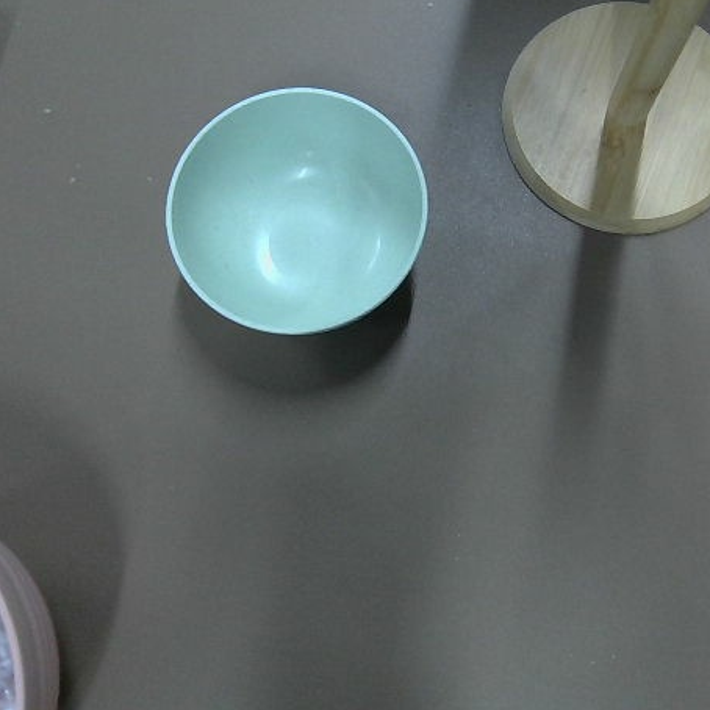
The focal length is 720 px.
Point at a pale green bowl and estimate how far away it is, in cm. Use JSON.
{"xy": [296, 208], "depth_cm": 42.1}
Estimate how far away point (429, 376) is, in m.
0.410
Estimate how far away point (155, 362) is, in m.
0.410
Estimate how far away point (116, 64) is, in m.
0.451
